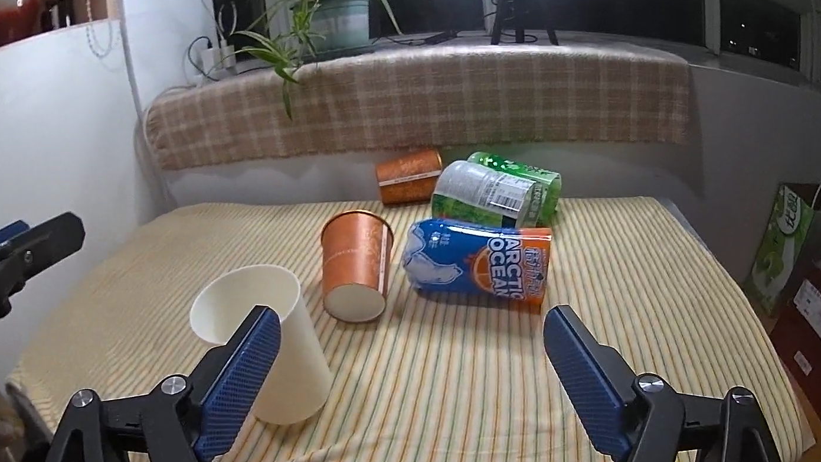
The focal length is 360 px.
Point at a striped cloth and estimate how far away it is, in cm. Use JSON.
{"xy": [588, 92], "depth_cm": 43.0}
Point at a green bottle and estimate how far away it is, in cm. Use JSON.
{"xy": [552, 185], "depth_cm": 38.9}
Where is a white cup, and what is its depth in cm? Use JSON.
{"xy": [295, 388], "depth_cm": 19.8}
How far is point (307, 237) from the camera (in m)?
0.434
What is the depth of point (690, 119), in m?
0.413
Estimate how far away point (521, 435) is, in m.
0.192
